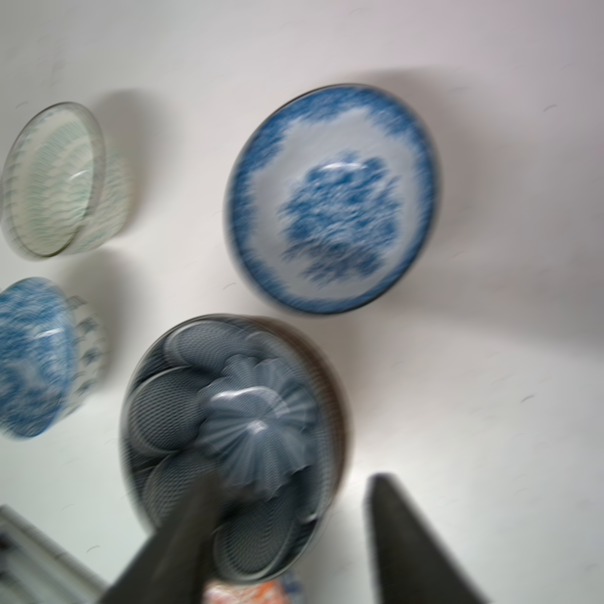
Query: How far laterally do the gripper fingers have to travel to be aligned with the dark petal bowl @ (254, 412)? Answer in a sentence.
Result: Seen from the wrist camera, the dark petal bowl @ (254, 412) is offset from the fingertips by 0.7 in to the left.
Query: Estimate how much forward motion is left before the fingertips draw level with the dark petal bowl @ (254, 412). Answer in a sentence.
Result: Moving straight along its axis, the tool tip reaches the level of the dark petal bowl @ (254, 412) after 3.4 in.
